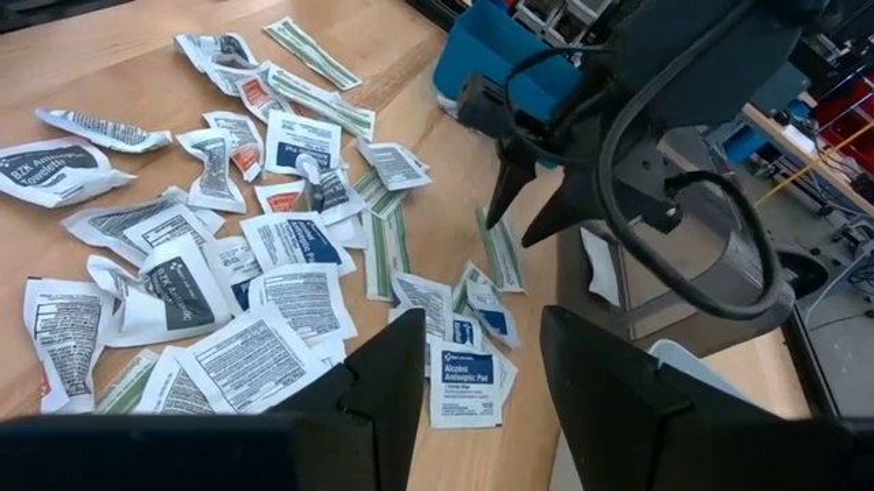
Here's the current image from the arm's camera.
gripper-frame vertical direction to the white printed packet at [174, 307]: down
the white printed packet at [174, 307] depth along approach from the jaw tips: 87mm
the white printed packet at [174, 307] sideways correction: left: 136mm
